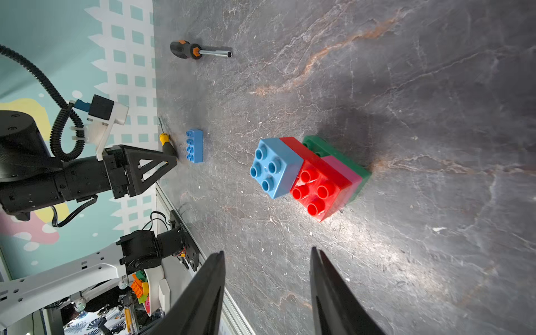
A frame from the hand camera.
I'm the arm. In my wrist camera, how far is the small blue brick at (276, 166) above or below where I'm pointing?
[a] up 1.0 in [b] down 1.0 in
[a]
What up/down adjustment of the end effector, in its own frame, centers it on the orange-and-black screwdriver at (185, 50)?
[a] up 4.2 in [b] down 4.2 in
[a]
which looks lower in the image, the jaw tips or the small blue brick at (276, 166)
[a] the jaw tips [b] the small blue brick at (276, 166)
[a]
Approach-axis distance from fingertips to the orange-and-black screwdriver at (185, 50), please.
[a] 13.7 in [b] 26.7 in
[a]
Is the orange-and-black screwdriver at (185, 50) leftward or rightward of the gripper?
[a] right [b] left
[b]
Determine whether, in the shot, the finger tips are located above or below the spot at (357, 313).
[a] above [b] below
[a]
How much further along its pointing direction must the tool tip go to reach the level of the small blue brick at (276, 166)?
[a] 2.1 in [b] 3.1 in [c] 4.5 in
[a]
